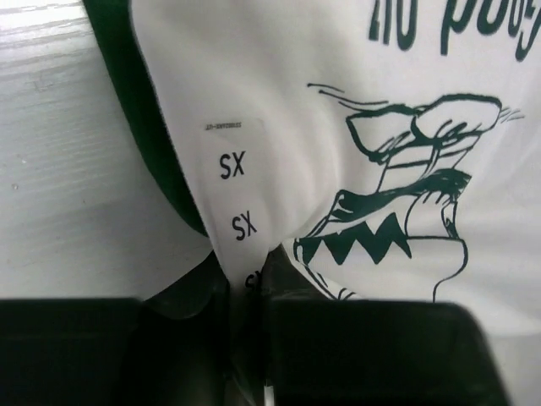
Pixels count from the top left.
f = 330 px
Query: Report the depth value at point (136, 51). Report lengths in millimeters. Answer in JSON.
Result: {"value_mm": 102}
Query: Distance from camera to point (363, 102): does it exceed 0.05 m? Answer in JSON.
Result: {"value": true}
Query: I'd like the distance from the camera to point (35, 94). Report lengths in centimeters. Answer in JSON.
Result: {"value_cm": 10.3}
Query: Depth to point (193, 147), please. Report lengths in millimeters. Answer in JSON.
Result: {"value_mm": 111}
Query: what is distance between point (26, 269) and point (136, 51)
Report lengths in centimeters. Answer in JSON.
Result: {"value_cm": 8.9}
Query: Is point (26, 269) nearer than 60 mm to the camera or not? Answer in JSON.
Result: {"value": false}
